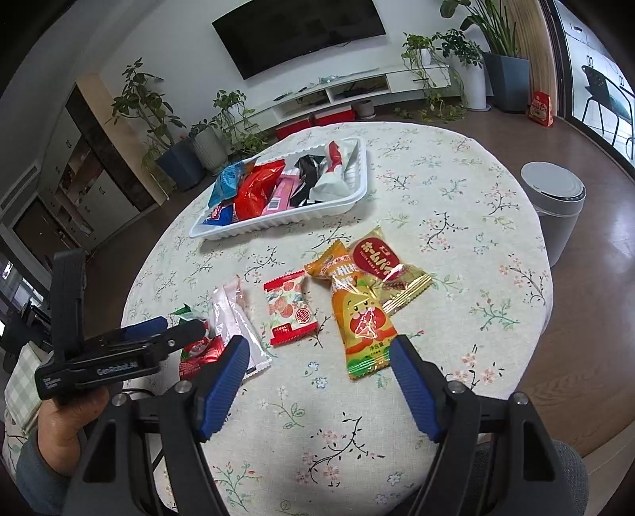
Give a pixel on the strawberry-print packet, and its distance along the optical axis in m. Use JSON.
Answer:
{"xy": [289, 308], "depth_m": 0.208}

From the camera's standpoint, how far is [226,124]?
70.35 inches

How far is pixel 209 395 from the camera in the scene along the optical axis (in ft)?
0.222

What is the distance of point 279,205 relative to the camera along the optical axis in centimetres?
31.0

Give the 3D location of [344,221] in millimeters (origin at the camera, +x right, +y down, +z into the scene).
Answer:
(30, -62, 275)

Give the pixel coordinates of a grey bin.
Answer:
[556,211]

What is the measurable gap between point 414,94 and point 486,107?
67.2cm

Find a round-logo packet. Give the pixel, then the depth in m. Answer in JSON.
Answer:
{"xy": [385, 269], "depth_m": 0.194}

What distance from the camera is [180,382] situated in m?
0.071

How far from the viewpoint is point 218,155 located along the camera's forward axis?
203.4 centimetres

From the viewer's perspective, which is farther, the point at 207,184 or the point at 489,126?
the point at 207,184

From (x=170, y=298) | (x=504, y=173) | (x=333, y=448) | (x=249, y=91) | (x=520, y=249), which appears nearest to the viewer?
(x=333, y=448)

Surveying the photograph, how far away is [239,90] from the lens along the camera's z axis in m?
1.668

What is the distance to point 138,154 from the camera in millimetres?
2120

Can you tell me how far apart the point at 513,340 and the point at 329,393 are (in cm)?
14.2

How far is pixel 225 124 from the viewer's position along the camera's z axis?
5.922 feet

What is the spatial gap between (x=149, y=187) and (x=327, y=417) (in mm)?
3302

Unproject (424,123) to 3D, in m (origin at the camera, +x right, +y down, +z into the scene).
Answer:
(0.759, -1.099, 1.382)

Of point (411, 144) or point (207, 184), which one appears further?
point (207, 184)

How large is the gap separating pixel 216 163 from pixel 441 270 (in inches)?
96.89

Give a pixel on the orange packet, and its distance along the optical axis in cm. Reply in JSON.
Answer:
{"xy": [362, 322], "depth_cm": 17.3}
